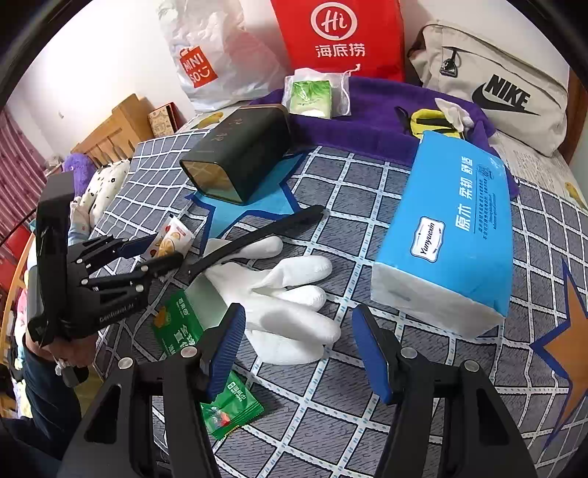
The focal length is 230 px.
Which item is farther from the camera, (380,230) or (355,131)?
(355,131)

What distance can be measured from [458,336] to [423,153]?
141mm

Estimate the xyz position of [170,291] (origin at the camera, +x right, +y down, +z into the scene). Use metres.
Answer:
(-0.126, 0.040, 0.194)

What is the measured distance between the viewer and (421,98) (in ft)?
0.911

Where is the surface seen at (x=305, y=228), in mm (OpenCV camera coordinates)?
(6, -19, 201)

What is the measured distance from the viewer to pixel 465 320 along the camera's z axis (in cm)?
10.3

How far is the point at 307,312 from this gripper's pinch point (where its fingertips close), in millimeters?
7

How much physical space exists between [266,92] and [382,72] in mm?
238

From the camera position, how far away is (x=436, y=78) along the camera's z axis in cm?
24.7

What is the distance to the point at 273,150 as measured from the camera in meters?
0.243

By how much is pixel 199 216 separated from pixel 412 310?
9.22 inches

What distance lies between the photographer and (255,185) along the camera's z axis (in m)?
0.240

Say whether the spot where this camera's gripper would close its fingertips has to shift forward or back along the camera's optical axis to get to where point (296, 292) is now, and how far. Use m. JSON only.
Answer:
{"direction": "forward", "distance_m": 0.026}

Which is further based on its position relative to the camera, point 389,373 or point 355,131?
point 355,131

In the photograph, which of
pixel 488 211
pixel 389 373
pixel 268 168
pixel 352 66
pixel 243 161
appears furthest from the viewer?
pixel 352 66

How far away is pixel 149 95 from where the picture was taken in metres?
0.604

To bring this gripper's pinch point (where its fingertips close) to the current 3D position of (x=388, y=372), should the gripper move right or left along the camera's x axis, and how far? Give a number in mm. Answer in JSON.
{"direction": "right", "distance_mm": 30}

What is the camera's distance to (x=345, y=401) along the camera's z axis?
0.403 ft

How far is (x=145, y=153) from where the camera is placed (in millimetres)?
393

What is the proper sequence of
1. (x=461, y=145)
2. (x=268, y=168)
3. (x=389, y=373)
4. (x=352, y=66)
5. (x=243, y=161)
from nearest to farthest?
1. (x=389, y=373)
2. (x=461, y=145)
3. (x=243, y=161)
4. (x=268, y=168)
5. (x=352, y=66)

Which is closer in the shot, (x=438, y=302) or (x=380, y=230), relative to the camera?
(x=438, y=302)

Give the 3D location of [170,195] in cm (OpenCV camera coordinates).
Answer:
(-18.6, -8.0, 28.3)

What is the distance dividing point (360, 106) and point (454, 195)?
27.4 centimetres

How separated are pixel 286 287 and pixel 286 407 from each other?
3.44 inches

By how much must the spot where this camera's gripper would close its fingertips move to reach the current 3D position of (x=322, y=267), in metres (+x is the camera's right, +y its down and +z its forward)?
(0.016, -0.024, 0.029)

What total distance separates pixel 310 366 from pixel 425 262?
0.327ft

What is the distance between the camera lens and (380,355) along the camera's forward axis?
0.074 metres
